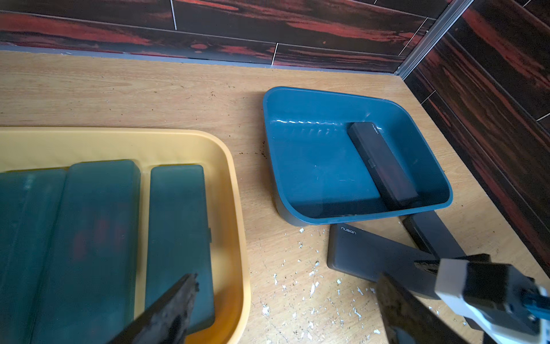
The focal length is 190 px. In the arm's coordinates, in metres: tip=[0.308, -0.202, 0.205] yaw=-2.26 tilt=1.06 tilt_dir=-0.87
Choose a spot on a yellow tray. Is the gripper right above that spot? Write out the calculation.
Yellow tray: pixel (235, 190)
Going straight down, the gripper lands at: (244, 293)
Error right in the image ~ -0.023 m
Error up in the image ~ 0.107 m
Image right, in the arm's axes = (cos(yaw), sin(yaw)) = (cos(-2.26), sin(-2.26)) = (-0.636, -0.772)
Image up, in the arm's axes = (-sin(yaw), cos(yaw)) = (0.772, -0.636)
Move = error right * image right + error up * image up = -0.023 * (-0.636, -0.772) + 0.107 * (0.772, -0.636) = (0.097, -0.050) m
Target = tip + move = (0.308, -0.202) + (0.097, -0.050) = (0.405, -0.252) m
Length of the move = sqrt(0.097**2 + (-0.050)**2) = 0.109 m
Lined up (within 0.02 m)? 0.109 >= 0.02, so no
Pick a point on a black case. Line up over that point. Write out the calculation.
Black case: pixel (384, 166)
Going straight down, the gripper lands at: (244, 293)
Error right in the image ~ 0.274 m
Error up in the image ~ 0.219 m
Image right, in the arm's axes = (cos(yaw), sin(yaw)) = (cos(-2.26), sin(-2.26)) = (-0.636, -0.772)
Image up, in the arm's axes = (-sin(yaw), cos(yaw)) = (0.772, -0.636)
Move = error right * image right + error up * image up = 0.274 * (-0.636, -0.772) + 0.219 * (0.772, -0.636) = (-0.005, -0.351) m
Target = tip + move = (0.308, -0.202) + (-0.005, -0.351) = (0.303, -0.553) m
Length of the move = sqrt((-0.005)**2 + (-0.351)**2) = 0.351 m
Lined up already (within 0.02 m)? 0.351 >= 0.02, so no
